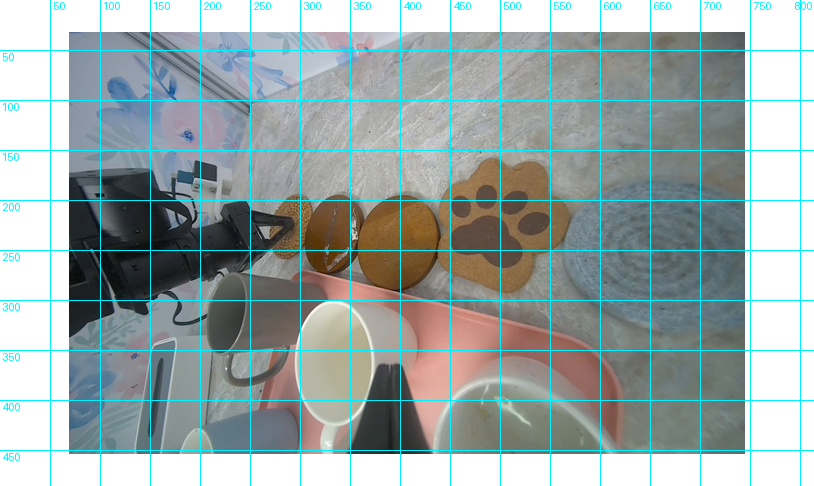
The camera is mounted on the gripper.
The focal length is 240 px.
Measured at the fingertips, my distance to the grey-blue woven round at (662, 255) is 21 centimetres.
